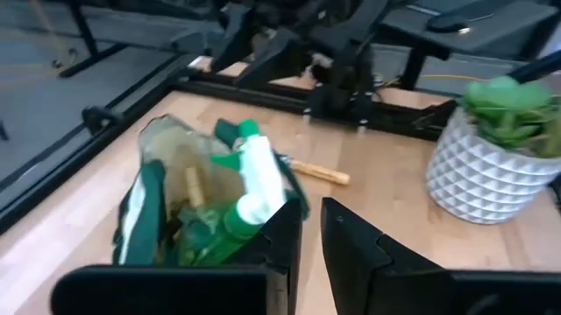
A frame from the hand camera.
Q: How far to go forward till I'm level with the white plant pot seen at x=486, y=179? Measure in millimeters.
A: 213 mm
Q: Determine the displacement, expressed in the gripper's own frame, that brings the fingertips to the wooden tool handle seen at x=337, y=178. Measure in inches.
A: Right by 2.8 in, then down by 4.5 in, then forward by 11.6 in
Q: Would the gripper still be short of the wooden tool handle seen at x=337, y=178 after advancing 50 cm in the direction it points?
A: No
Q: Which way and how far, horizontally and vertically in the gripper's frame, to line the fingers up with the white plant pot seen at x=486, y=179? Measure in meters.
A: Right by 0.232 m, then down by 0.082 m
